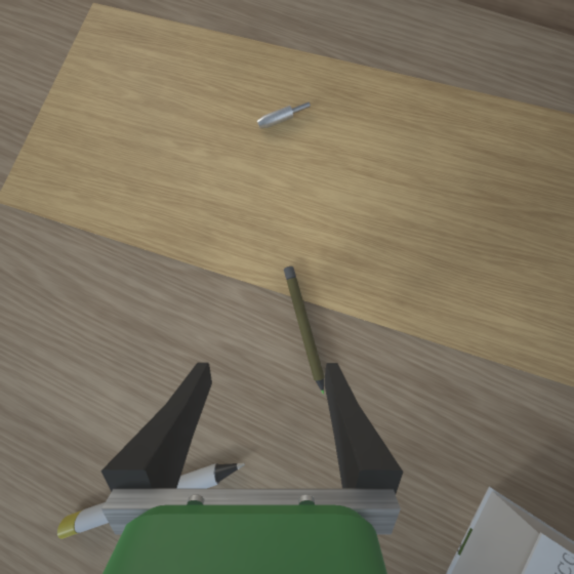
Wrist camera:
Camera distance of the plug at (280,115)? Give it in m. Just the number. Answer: 0.19
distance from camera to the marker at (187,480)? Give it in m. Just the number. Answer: 0.16
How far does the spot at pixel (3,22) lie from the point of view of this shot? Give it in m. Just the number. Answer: 0.23
